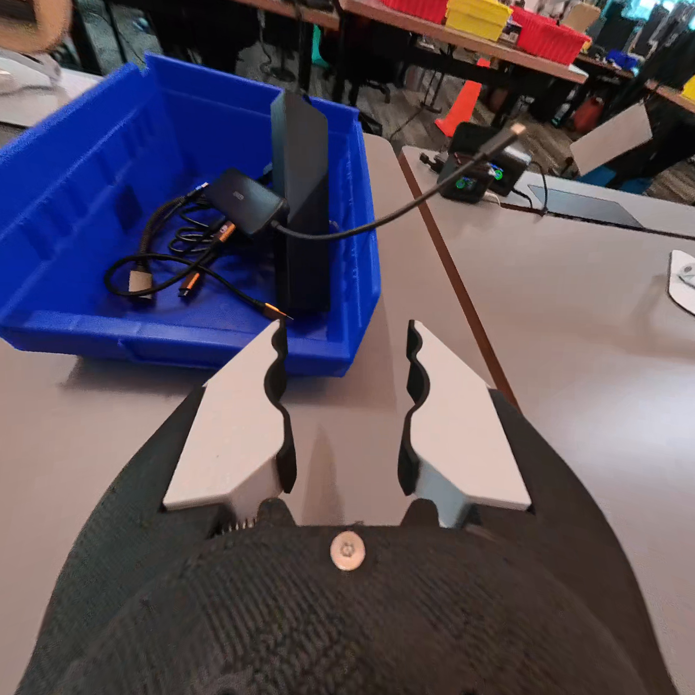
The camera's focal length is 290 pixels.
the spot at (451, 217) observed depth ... 45 centimetres
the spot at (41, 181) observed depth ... 18 centimetres
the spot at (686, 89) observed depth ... 197 centimetres
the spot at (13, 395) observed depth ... 19 centimetres
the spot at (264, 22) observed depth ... 117 centimetres
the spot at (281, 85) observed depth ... 256 centimetres
